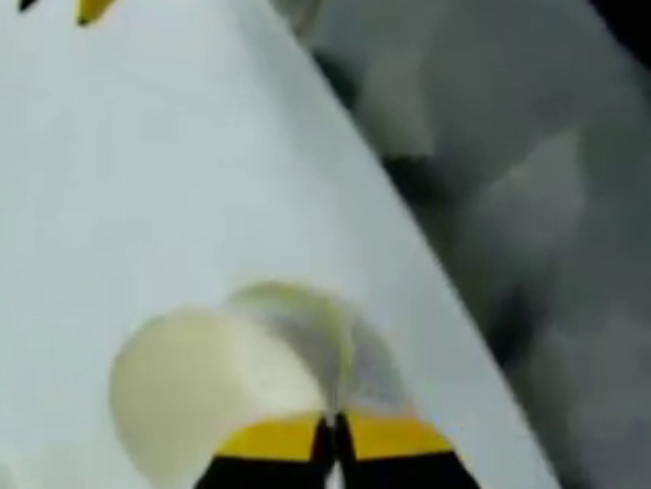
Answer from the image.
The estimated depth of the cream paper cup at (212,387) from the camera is 11.1 cm.
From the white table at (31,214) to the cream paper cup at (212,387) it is 31.2 cm.
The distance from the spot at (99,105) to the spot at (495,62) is 30.8 cm.
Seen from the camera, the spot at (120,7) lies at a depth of 34.3 cm.
